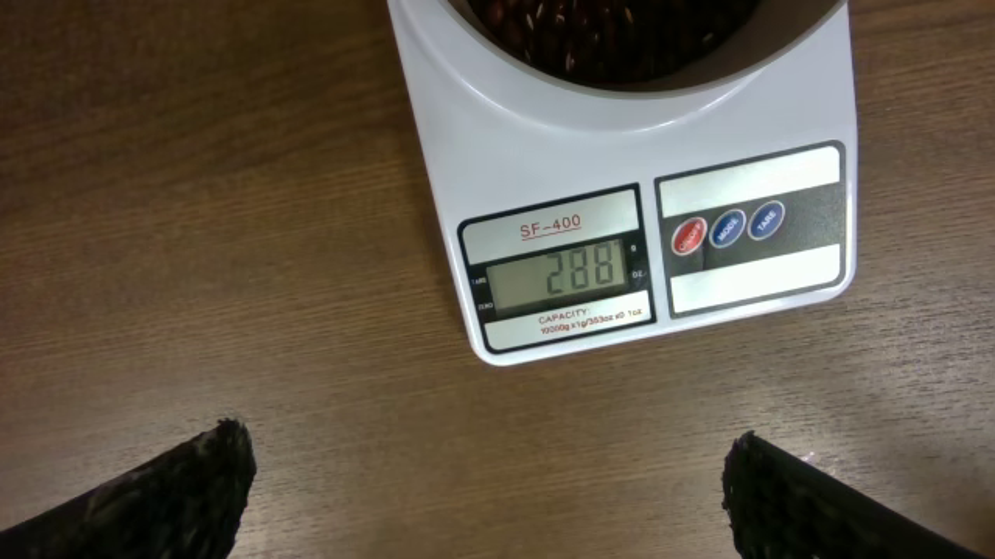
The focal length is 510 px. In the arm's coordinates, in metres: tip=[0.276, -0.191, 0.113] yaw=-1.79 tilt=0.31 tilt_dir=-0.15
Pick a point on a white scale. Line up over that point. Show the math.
White scale: at (647, 210)
Spot straight below the gripper: (502, 326)
Offset right in the image: about 0.053 m
Offset up in the image: about 0.046 m
Image right, in the arm's axes = (cos(yaw), sin(yaw)) = (cos(-1.79), sin(-1.79)) = (-0.217, -0.976)
Image up, in the arm's axes = (-sin(yaw), cos(yaw)) = (0.976, -0.217)
Move = offset right * image right + offset up * image up = 0.053 * (-0.217, -0.976) + 0.046 * (0.976, -0.217) = (0.033, -0.062) m
Target = tip + move = (0.276, -0.191) + (0.033, -0.062) = (0.309, -0.253) m
Length of the move = sqrt(0.033^2 + (-0.062)^2) = 0.070 m
Lined up already (within 0.02 m)? 0.070 >= 0.02, so no
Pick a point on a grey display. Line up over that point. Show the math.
Grey display: at (585, 269)
Spot straight below the gripper: (502, 326)
Offset right in the image: about 0.032 m
Offset up in the image: about 0.023 m
Image right, in the arm's axes = (cos(yaw), sin(yaw)) = (cos(-1.79), sin(-1.79)) = (-0.217, -0.976)
Image up, in the arm's axes = (-sin(yaw), cos(yaw)) = (0.976, -0.217)
Move = offset right * image right + offset up * image up = 0.032 * (-0.217, -0.976) + 0.023 * (0.976, -0.217) = (0.016, -0.036) m
Target = tip + move = (0.276, -0.191) + (0.016, -0.036) = (0.292, -0.227) m
Length of the move = sqrt(0.016^2 + (-0.036)^2) = 0.039 m
Lined up already (within 0.02 m)? 0.039 >= 0.02, so no
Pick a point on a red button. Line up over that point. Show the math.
Red button: at (689, 235)
Spot straight below the gripper: (502, 326)
Offset right in the image: about 0.071 m
Offset up in the image: about 0.037 m
Image right, in the arm's axes = (cos(yaw), sin(yaw)) = (cos(-1.79), sin(-1.79)) = (-0.217, -0.976)
Image up, in the arm's axes = (-sin(yaw), cos(yaw)) = (0.976, -0.217)
Move = offset right * image right + offset up * image up = 0.071 * (-0.217, -0.976) + 0.037 * (0.976, -0.217) = (0.021, -0.077) m
Target = tip + move = (0.276, -0.191) + (0.021, -0.077) = (0.297, -0.268) m
Length of the move = sqrt(0.021^2 + (-0.077)^2) = 0.080 m
Lined up already (within 0.02 m)? 0.080 >= 0.02, so no
